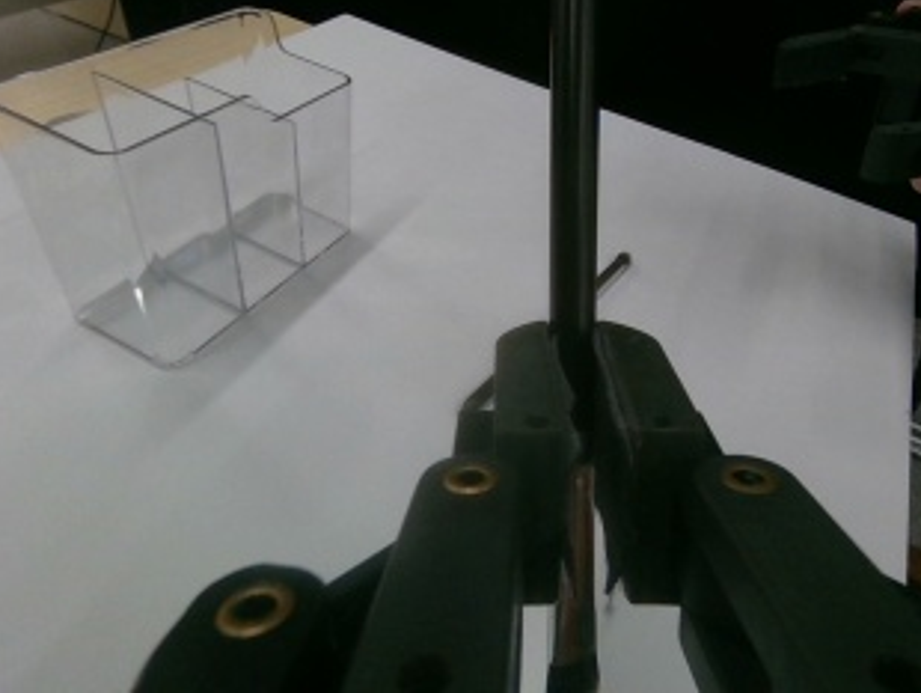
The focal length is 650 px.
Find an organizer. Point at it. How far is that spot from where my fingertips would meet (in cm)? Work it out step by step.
Where the fingertips would meet: at (566, 379), depth ~ 11.4 cm
Organizer: at (176, 135), depth ~ 21.5 cm
Ahead = object depth - fingertip depth = 21.5 - 11.4 = 10.1 cm
Right of the fingertips ~ -12.2 cm
Down from the fingertips ~ -7.5 cm
Distance = sqrt(ahead**2 + right**2 + down**2) = sqrt(10.1**2 + (-12.2)**2 + (-7.5)**2) = 17.5 cm
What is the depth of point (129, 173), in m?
0.20
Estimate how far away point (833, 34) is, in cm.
33.4
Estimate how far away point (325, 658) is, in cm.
5.8
